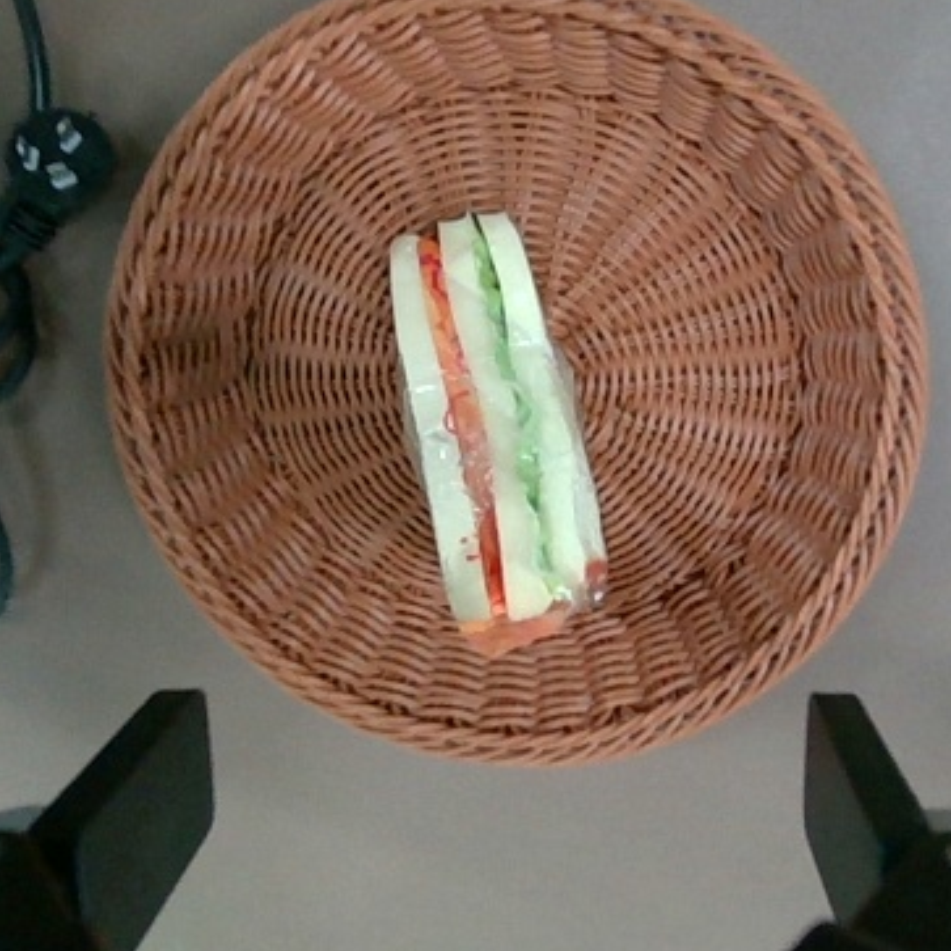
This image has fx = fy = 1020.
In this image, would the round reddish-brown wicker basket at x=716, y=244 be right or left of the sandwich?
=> Right.
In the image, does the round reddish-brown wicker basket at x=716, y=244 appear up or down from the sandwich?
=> Up.
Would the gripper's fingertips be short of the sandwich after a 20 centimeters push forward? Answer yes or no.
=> No.
